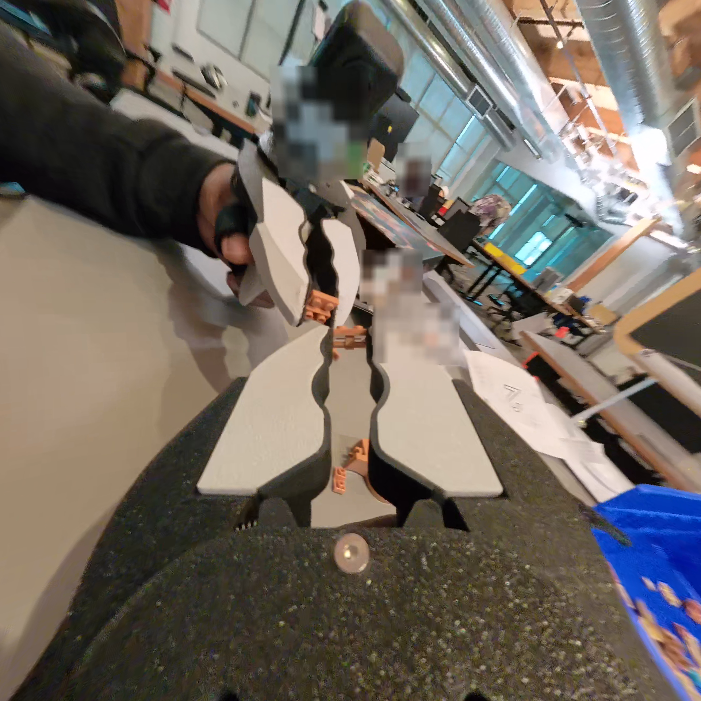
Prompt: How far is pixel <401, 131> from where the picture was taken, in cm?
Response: 454.0

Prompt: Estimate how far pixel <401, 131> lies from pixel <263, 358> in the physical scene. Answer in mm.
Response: 5541

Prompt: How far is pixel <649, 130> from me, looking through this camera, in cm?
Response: 310.4

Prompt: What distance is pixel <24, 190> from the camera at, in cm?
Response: 24.0

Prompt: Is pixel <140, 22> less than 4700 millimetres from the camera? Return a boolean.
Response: true

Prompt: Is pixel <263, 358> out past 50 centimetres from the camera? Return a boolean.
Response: false

